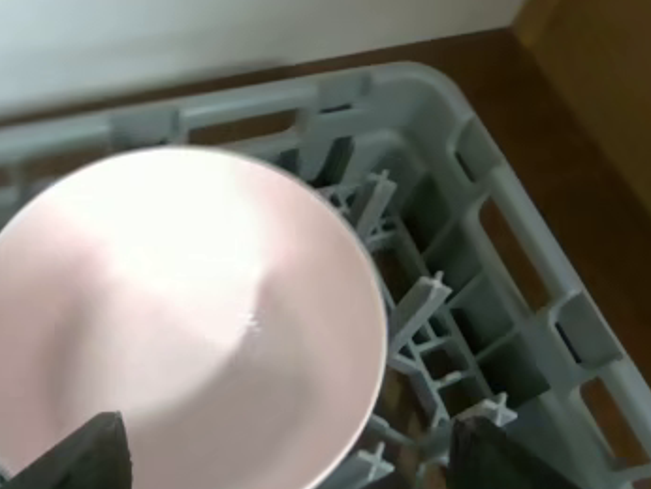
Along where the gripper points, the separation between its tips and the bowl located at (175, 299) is 117 mm.
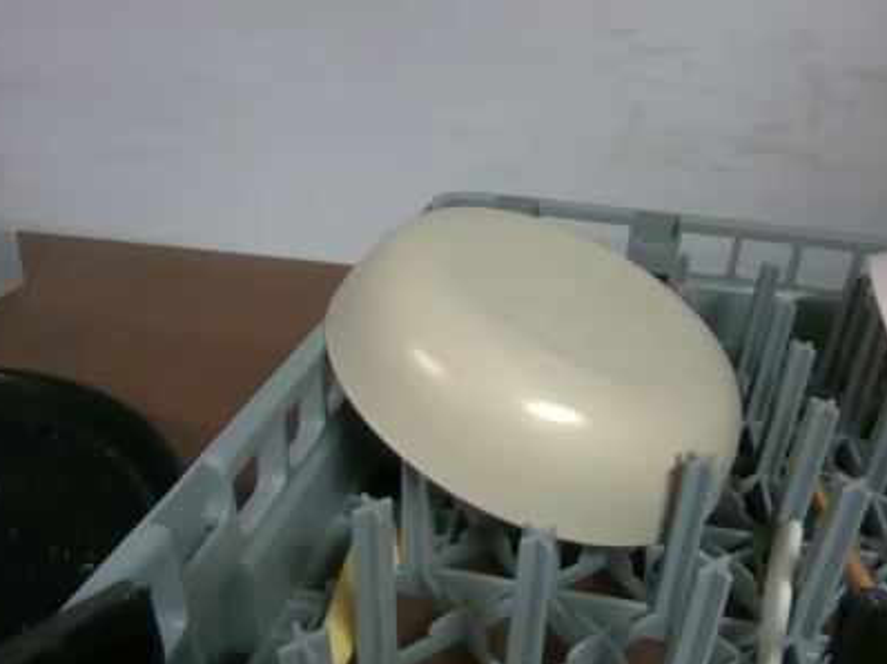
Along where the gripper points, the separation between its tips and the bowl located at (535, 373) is 177 mm.
